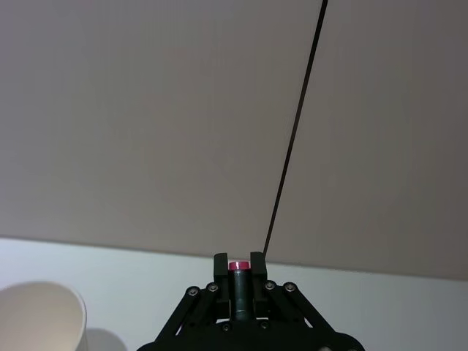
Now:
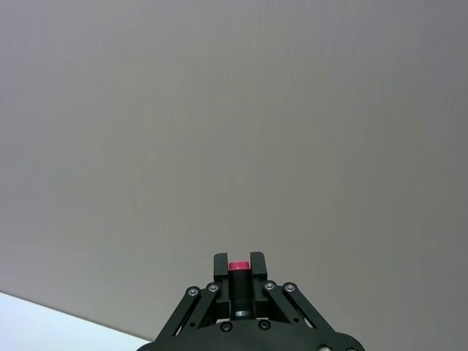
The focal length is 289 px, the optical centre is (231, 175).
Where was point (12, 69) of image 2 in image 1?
out of view
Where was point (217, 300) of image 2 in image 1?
on the gripper
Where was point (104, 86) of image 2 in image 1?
out of view
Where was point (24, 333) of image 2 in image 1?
out of view
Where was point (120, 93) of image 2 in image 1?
out of view
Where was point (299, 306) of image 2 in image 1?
on the gripper
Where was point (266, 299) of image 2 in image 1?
on the gripper
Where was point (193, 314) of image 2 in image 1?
on the gripper
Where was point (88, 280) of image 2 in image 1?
out of view
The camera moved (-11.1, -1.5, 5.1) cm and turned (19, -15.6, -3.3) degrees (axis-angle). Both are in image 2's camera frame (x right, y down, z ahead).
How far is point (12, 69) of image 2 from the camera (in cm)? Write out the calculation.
Match in image 1: out of view, so can't triangulate
Estimated depth ≈ 30.9 cm
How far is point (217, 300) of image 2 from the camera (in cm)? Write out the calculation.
Match in image 1: it moves with the camera, so can't triangulate
Estimated depth ≈ 13.2 cm
